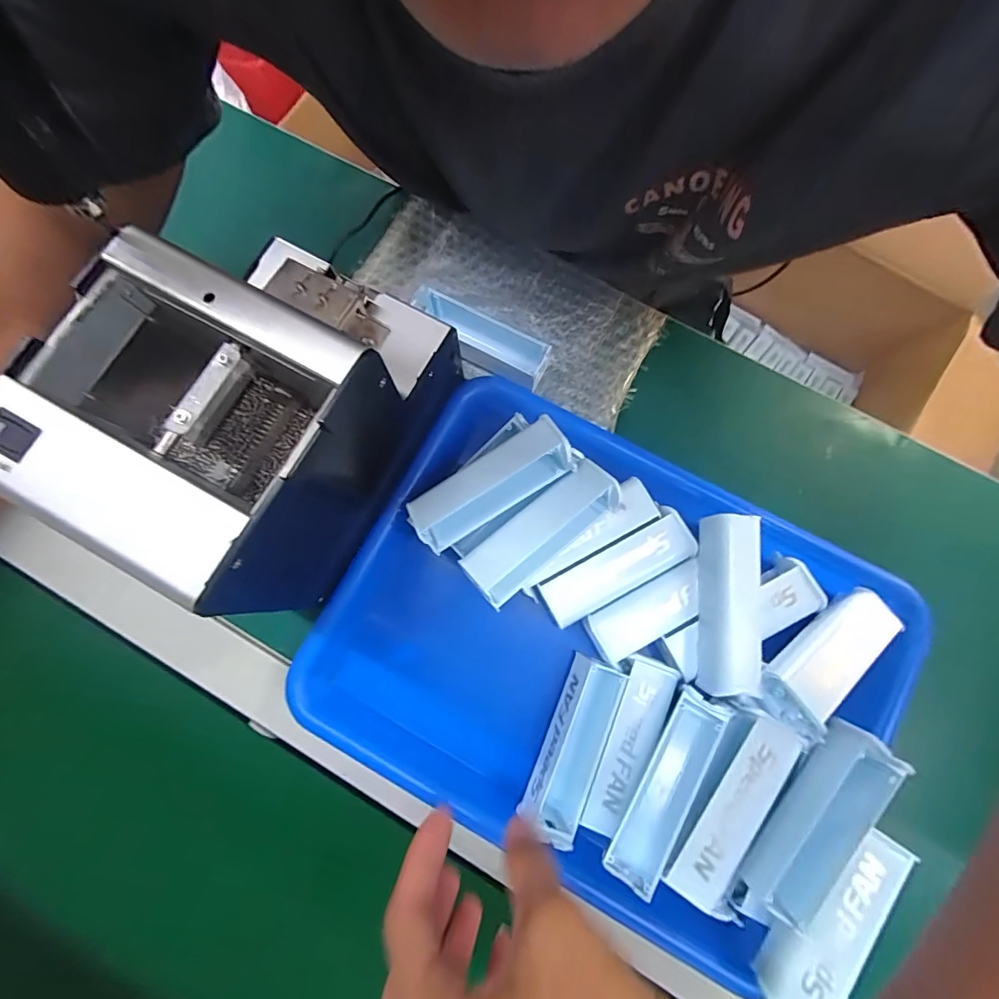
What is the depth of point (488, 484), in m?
0.26
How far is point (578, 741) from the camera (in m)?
0.26
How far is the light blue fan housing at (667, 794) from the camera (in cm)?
25.2
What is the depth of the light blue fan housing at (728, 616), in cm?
26.8
